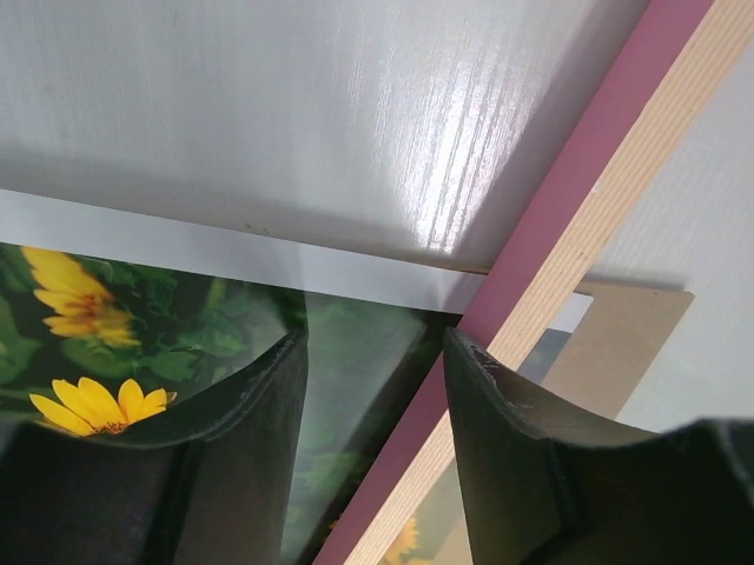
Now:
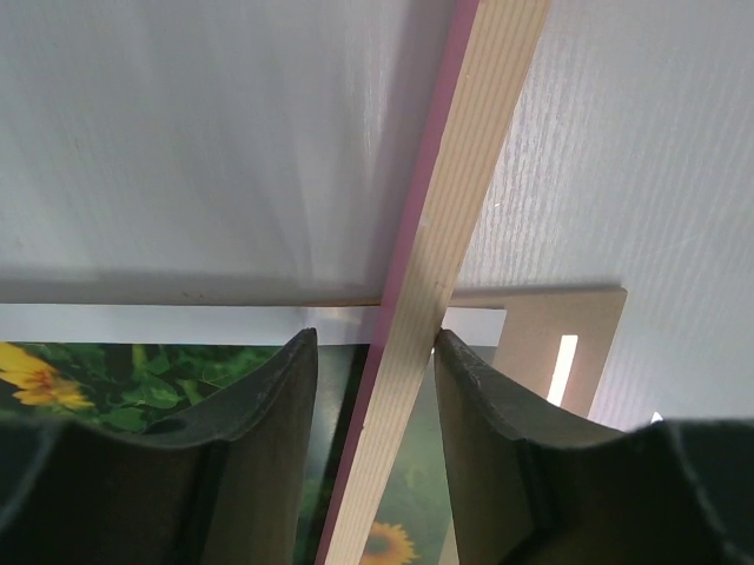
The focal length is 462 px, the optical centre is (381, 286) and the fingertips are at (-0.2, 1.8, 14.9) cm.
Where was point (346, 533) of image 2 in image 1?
[390, 514]
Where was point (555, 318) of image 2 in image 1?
[628, 312]
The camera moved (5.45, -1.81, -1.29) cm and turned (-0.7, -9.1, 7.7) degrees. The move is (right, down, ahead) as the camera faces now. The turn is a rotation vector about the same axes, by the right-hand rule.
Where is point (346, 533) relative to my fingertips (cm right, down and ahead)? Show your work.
Same point in image 1: (390, 514)
Lens distortion: small
Without the rotation = (390, 514) rotated by (0.7, 9.1, -7.7) degrees = (495, 503)
Shift in x = 495 - 346 = 149 px
Pixels from centre = 495 - 381 = 114 px
Depth = (focal length * move right - pixels from centre * move ahead) / shift = (462 * 5.45 - 114 * (-1.29)) / 149 = (2517.9 - (-147.06)) / 149 = 2664.96 / 149 = 17.9 cm
Right of the camera = (x - centre x) * depth / focal length = (346 - 381) * 17.9 / 462 = -1.4 cm
Down from the camera = (y - centre y) * depth / focal length = (533 - 286) * 17.9 / 462 = 9.6 cm
From the fingertips = (right, down, depth) - fingertips = (-1.4, 9.6, 17.9) - (-0.2, 1.8, 14.9) = (-1.2, 7.8, 3.0) cm
Between the fingers? no
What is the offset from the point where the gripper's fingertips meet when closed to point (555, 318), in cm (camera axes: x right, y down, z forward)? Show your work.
Same point in image 1: (628, 312)
Lens distortion: small
Without the rotation = (628, 312) rotated by (0.7, 9.1, -7.7) degrees = (733, 267)
Shift in x = 733 - 555 = 178 px
Pixels from centre = 733 - 381 = 352 px
Depth = (focal length * move right - pixels from centre * move ahead) / shift = (462 * 5.45 - 352 * (-1.29)) / 178 = (2517.9 - (-454.08)) / 178 = 2971.98 / 178 = 16.7 cm
Right of the camera = (x - centre x) * depth / focal length = (555 - 381) * 16.7 / 462 = 6.3 cm
Down from the camera = (y - centre y) * depth / focal length = (318 - 286) * 16.7 / 462 = 1.2 cm
From the fingertips = (right, down, depth) - fingertips = (6.3, 1.2, 16.7) - (-0.2, 1.8, 14.9) = (6.5, -0.6, 1.8) cm
Between the fingers? no
